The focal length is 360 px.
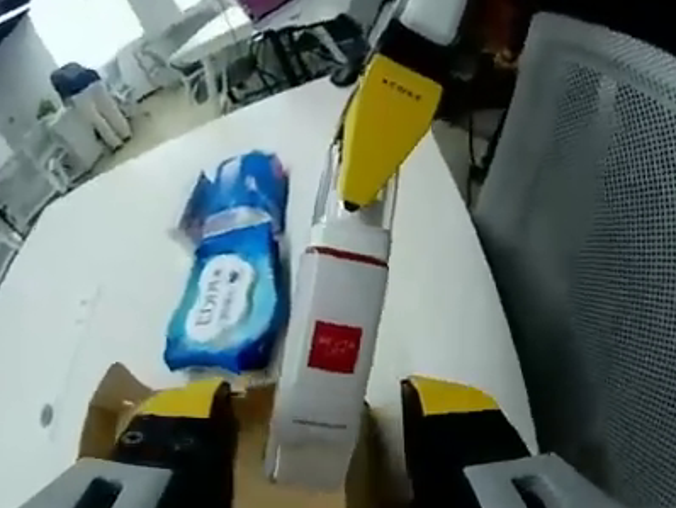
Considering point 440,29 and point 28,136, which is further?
point 28,136

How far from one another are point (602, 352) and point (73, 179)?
4.192 metres

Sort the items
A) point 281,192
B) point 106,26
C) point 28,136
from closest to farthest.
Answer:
point 281,192
point 28,136
point 106,26

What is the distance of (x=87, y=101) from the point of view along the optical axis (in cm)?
299.3

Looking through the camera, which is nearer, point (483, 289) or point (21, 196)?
point (483, 289)

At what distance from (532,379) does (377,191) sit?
254 mm

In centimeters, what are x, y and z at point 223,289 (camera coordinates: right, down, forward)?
(-12.1, 3.9, 36.7)

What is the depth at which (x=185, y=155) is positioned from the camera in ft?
2.305

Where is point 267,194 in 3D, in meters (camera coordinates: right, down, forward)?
(-0.089, -0.075, 0.447)

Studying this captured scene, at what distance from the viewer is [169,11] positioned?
3666 millimetres

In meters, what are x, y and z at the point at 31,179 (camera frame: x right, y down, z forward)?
(-2.447, -0.542, 2.050)

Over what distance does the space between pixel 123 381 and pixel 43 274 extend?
0.628 m

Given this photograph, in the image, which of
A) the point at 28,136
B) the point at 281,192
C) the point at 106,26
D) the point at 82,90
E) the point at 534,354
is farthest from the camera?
the point at 106,26

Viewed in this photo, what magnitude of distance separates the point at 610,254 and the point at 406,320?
0.185 meters

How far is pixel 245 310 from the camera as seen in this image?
0.344 m

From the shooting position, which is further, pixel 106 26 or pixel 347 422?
pixel 106 26

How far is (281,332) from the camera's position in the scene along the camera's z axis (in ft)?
1.155

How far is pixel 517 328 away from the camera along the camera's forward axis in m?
0.293

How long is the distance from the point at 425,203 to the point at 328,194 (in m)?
0.298

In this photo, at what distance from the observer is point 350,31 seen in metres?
1.846

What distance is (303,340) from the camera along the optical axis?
10.8 cm

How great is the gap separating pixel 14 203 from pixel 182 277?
9.501 feet

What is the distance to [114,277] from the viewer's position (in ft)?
1.674
